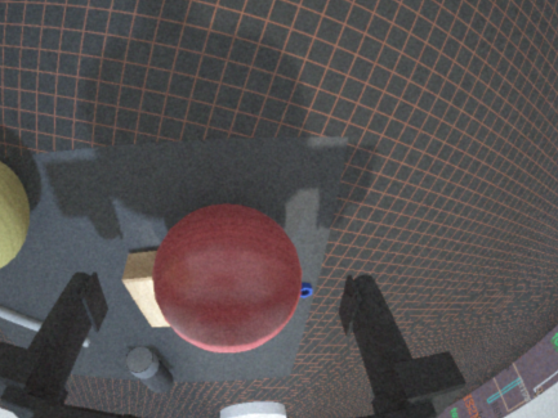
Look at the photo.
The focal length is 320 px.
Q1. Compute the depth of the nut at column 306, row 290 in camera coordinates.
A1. The nut at column 306, row 290 sits about 8.1 inches away.

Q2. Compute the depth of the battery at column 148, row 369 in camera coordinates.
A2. The battery at column 148, row 369 sits about 8.4 inches away.

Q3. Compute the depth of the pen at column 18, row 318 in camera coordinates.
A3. The pen at column 18, row 318 sits about 7.2 inches away.

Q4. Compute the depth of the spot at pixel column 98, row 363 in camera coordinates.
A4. The spot at pixel column 98, row 363 sits about 9.7 inches away.

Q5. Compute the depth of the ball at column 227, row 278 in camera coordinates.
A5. The ball at column 227, row 278 sits about 4.2 inches away.

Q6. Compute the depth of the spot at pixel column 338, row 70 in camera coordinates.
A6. The spot at pixel column 338, row 70 sits about 4.8 inches away.

